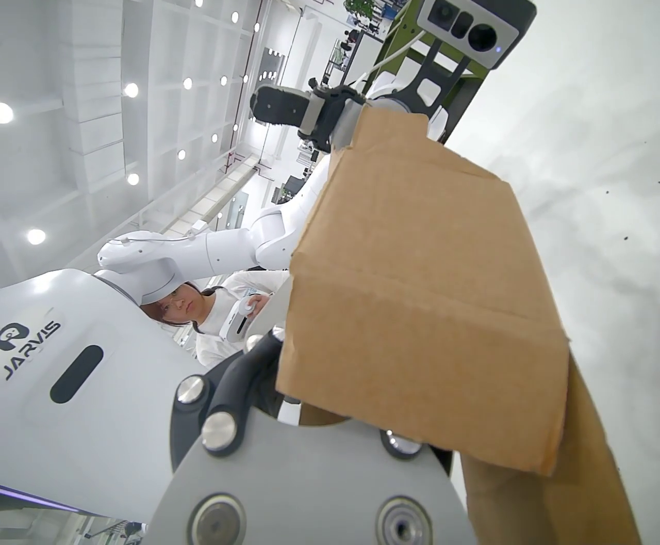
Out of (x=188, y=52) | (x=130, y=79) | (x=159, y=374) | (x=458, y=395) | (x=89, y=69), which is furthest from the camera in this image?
(x=188, y=52)

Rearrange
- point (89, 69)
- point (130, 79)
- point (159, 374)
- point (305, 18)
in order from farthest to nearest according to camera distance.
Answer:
point (305, 18), point (130, 79), point (89, 69), point (159, 374)

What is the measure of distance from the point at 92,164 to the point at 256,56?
4.605 metres

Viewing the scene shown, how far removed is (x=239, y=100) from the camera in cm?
611.4

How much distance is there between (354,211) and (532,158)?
14.26 inches

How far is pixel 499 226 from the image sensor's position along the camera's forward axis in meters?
0.077

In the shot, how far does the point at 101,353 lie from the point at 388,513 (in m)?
0.379

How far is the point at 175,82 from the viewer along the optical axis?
4204mm

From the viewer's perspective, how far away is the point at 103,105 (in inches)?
131.40

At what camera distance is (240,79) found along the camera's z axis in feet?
19.139

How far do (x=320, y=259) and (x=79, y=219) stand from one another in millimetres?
5013

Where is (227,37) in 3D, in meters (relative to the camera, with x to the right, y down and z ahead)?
(-1.890, -4.613, 4.876)

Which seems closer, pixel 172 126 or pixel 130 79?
pixel 130 79

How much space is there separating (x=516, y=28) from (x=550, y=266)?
0.725 ft

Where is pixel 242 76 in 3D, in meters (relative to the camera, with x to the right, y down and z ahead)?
(-1.844, -4.456, 5.842)

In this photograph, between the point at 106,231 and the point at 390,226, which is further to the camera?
the point at 106,231

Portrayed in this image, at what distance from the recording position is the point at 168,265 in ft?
1.568

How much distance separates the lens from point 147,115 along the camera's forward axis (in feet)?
12.730

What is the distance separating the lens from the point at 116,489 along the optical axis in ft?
0.817

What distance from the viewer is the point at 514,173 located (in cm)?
31.8

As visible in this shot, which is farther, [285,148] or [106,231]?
[285,148]

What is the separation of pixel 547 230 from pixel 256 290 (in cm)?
88.8

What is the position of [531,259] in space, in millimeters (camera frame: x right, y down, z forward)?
(62, 0, 66)
